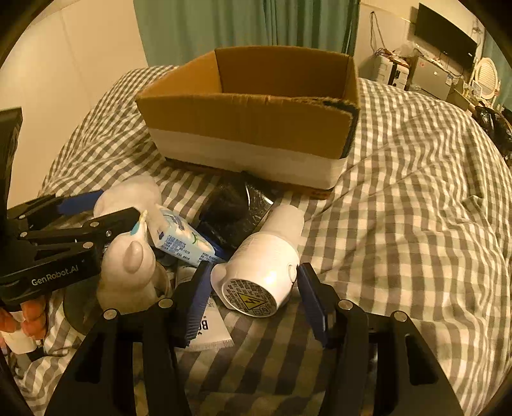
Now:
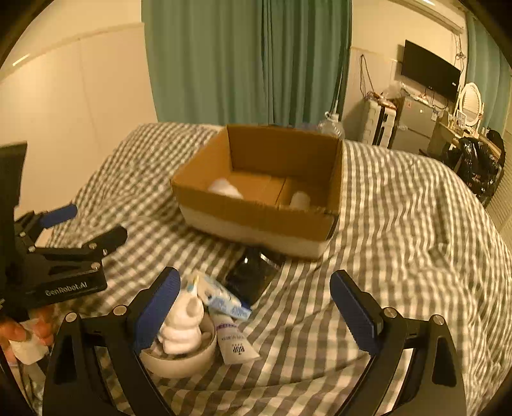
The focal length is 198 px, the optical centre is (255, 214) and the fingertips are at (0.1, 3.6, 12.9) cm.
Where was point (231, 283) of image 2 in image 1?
[206, 223]
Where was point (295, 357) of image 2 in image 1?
[289, 345]
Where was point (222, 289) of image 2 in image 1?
[184, 227]
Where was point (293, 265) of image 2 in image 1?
[294, 201]
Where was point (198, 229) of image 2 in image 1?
[172, 159]
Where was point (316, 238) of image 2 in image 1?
[327, 154]
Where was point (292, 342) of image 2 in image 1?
[286, 319]
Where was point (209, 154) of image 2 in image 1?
[192, 73]
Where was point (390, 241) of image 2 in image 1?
[421, 180]
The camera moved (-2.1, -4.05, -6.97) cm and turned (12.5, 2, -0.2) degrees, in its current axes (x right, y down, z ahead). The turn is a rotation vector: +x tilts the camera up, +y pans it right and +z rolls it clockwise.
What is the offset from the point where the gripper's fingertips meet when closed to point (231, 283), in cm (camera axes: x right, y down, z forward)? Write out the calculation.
In image 1: (206, 223)
Lens distortion: small
Without the rotation = (206, 223) rotated by (-12.5, -2, 0.2) degrees = (197, 268)
Parallax in x = 197 - 231 = -34 px
Pixels from centre = 197 - 255 = -58 px
Depth = (focal length × move right - pixels from centre × move ahead) / parallax = (198 × (-2.1) - (-58) × (-6.97)) / (-34) = (-415.8 - 404.26) / (-34) = -820.06 / (-34) = 24.1 cm
Right of the camera ≈ -3.1 cm
Down from the camera ≈ 8.8 cm
Offset = (right, down, depth) - fingertips = (-3.1, 8.8, 24.1) - (0.1, 3.6, 12.9) = (-3.2, 5.2, 11.2) cm
Would the fingertips close on that exact spot? no
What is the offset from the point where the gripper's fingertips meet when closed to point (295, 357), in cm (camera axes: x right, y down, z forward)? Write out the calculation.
In image 1: (289, 345)
Lens distortion: too large to triangulate
Estimated depth ≈ 14.0 cm
Right of the camera ≈ 3.6 cm
Down from the camera ≈ 12.7 cm
Offset = (right, down, depth) - fingertips = (3.6, 12.7, 14.0) - (0.1, 3.6, 12.9) = (3.5, 9.1, 1.1) cm
Would the fingertips close on that exact spot? no
